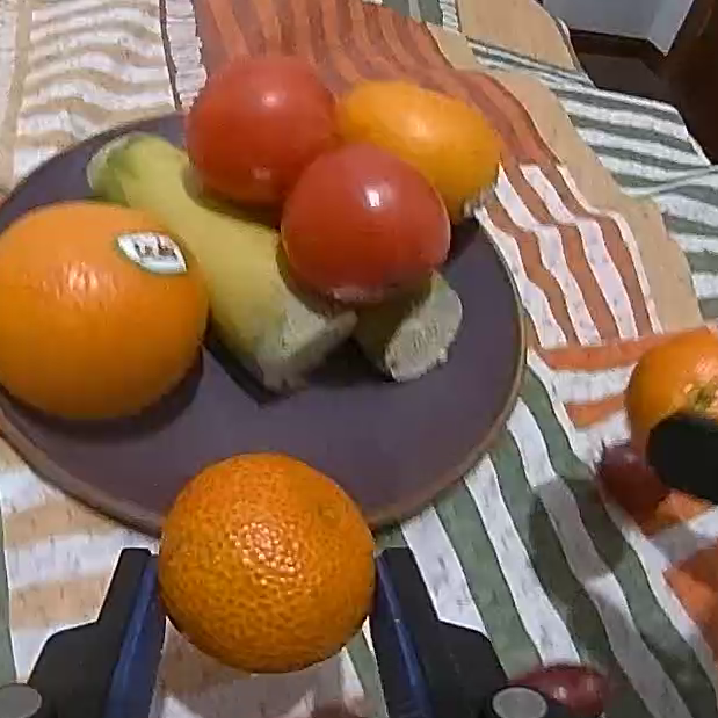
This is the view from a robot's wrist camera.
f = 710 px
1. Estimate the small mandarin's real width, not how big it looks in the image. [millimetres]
34 mm.
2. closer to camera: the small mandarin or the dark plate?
The small mandarin.
